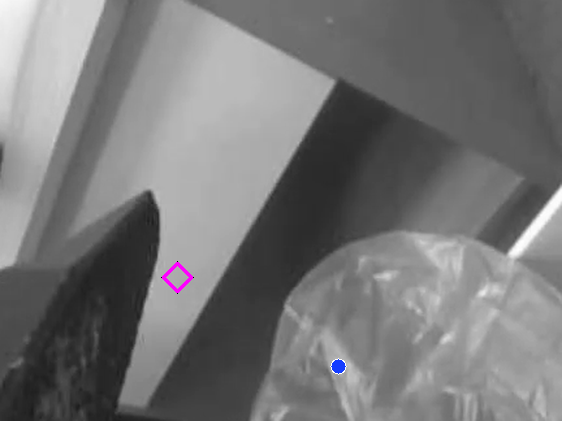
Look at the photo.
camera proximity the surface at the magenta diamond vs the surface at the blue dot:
The surface at the blue dot
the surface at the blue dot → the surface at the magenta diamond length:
24.8 centimetres
